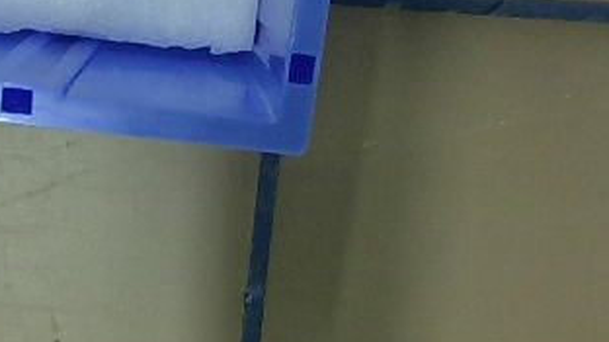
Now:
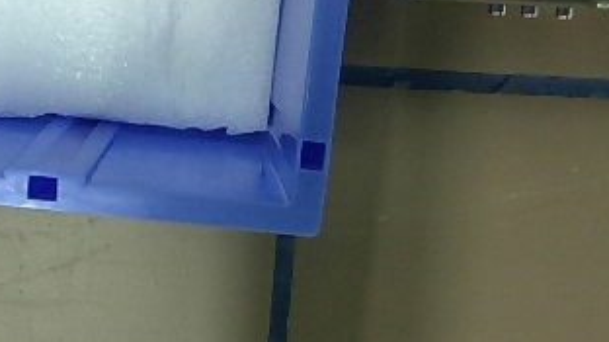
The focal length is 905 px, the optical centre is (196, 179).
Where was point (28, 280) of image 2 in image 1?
[3, 205]
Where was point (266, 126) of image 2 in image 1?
[251, 45]
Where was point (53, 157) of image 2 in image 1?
[28, 70]
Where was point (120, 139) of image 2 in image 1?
[100, 56]
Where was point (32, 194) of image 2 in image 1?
[5, 107]
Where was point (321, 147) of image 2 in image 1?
[310, 60]
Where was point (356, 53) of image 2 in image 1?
out of view
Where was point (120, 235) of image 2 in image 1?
[98, 159]
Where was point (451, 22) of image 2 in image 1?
out of view
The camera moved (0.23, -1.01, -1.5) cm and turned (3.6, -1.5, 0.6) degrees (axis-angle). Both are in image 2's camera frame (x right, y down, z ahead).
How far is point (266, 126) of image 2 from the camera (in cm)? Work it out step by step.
Match in image 1: (251, 45)
Lens distortion: small
Corrected for the turn = (251, 45) rotated by (-3.6, 1.5, -0.6) degrees = (273, 102)
Disparity in y = 102 − 126 = -24 px
Pixels from centre = 102 − 179 = -77 px
Depth = (focal length × move down − pixels from centre × move ahead) / disparity = (905 × (-1.01) − (-77) × (-1.5)) / (-24) = (-914.05 − 115.5) / (-24) = -1029.55 / (-24) = 42.9 cm
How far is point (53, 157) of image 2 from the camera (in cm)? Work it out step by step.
Match in image 1: (28, 70)
Lens distortion: small
Corrected for the turn = (28, 70) rotated by (-3.6, 1.5, -0.6) degrees = (52, 129)
Disparity in y = 129 − 157 = -28 px
Pixels from centre = 129 − 179 = -50 px
Depth = (focal length × move down − pixels from centre × move ahead) / disparity = (905 × (-1.01) − (-50) × (-1.5)) / (-28) = (-914.05 − 75) / (-28) = -989.05 / (-28) = 35.3 cm
